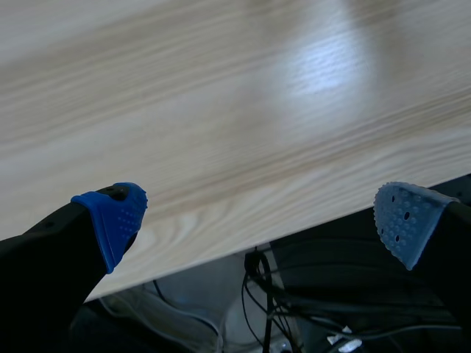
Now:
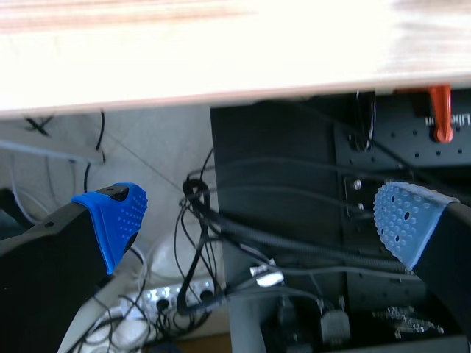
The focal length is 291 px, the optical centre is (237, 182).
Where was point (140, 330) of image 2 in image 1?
out of view
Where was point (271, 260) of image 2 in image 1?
[346, 328]
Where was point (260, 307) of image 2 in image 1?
out of view
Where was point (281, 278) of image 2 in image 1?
[360, 343]
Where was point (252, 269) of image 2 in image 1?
[330, 338]
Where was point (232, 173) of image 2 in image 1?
[288, 251]
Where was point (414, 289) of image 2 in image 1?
out of view
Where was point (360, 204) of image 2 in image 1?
hidden
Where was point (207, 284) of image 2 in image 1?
[284, 345]
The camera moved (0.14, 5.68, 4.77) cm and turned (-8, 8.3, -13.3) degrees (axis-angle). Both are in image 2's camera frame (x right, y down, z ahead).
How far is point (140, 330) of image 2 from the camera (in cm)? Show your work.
Match in image 1: out of view, so can't triangulate
Depth ≈ 79.2 cm
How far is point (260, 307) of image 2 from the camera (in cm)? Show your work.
Match in image 1: out of view, so can't triangulate
Depth ≈ 37.6 cm
